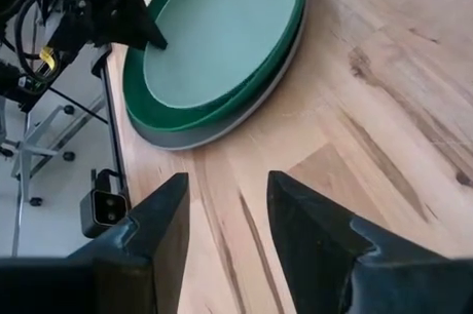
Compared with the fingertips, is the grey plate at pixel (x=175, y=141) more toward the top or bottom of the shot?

top

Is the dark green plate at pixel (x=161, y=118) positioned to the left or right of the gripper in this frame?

left

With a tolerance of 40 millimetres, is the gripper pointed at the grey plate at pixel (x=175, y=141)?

no

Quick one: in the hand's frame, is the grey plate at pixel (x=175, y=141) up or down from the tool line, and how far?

down 7.9 centimetres

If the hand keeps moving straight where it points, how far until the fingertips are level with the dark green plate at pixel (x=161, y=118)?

roughly 25.1 centimetres

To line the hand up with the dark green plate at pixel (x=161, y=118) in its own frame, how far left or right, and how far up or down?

left 5.4 centimetres; down 6.2 centimetres

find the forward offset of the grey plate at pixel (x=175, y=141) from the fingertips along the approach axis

roughly 22.7 centimetres

